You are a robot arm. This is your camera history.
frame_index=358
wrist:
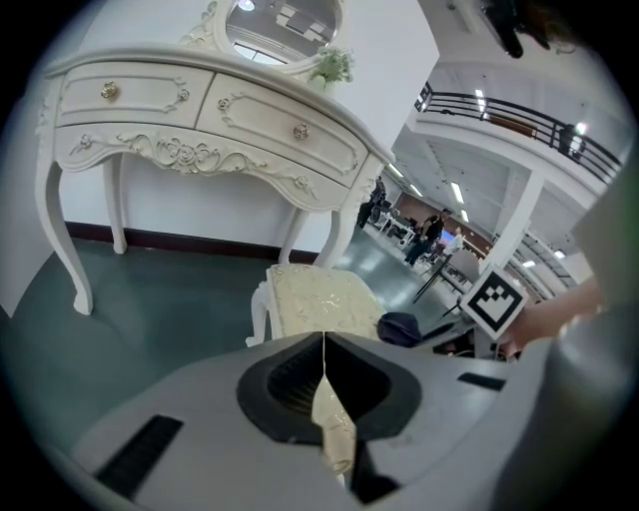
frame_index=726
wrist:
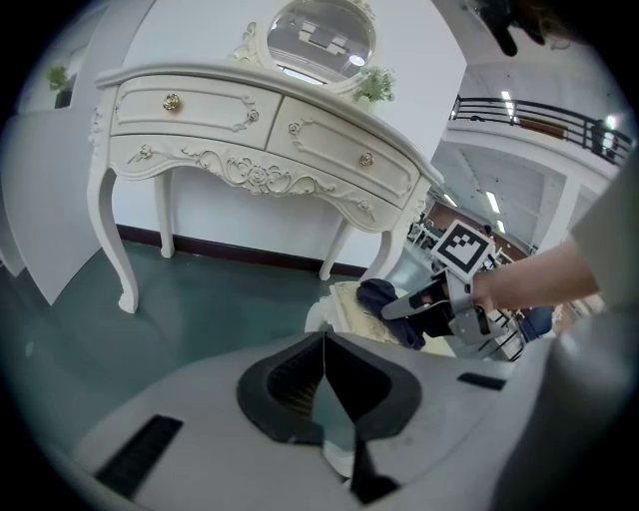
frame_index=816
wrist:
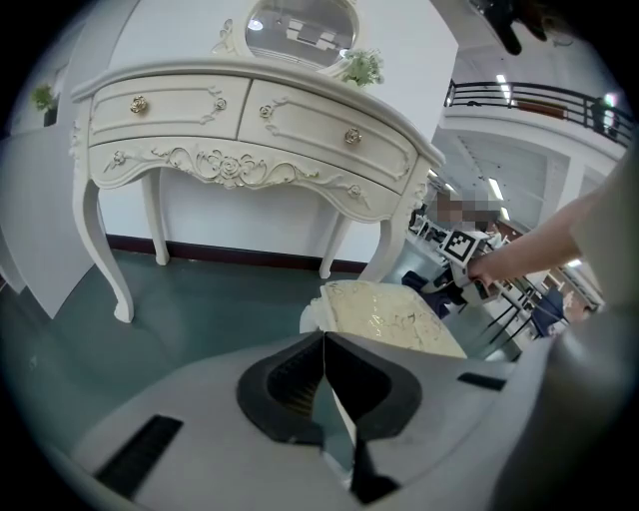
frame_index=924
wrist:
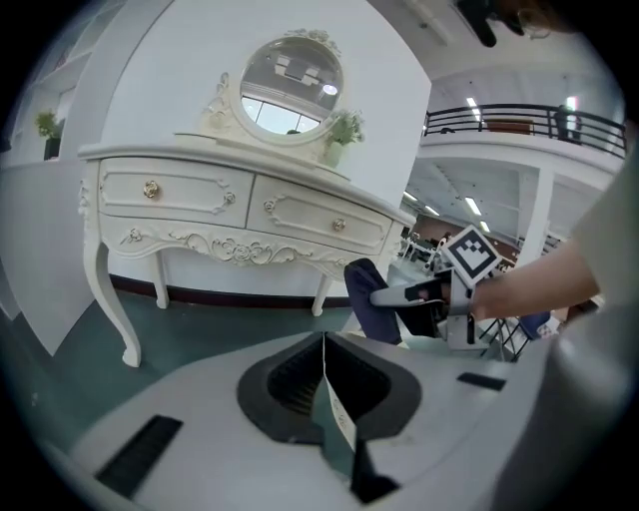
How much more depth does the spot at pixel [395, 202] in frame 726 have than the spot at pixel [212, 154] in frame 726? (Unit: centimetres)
15.8 cm
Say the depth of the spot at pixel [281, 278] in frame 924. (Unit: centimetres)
89.9 cm
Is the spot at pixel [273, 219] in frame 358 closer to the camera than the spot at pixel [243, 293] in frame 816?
no
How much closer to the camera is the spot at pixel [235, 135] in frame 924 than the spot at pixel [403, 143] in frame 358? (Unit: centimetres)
278.7 cm
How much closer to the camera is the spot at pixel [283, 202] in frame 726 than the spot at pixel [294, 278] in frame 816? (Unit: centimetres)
14.9 cm
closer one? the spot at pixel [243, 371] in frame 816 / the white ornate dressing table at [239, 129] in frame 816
the spot at pixel [243, 371] in frame 816
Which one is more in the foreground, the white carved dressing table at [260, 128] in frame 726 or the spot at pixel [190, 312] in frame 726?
the white carved dressing table at [260, 128] in frame 726
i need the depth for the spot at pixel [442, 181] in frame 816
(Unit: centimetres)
438.2 cm
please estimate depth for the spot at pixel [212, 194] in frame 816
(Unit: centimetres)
59.3 cm
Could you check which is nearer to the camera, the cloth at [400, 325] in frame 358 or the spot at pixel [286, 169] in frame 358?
the cloth at [400, 325] in frame 358
